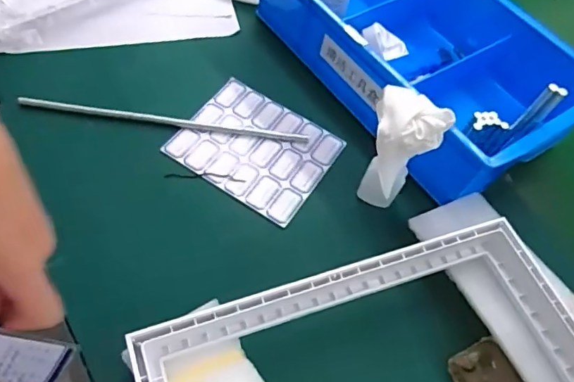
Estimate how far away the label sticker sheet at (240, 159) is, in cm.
52.1
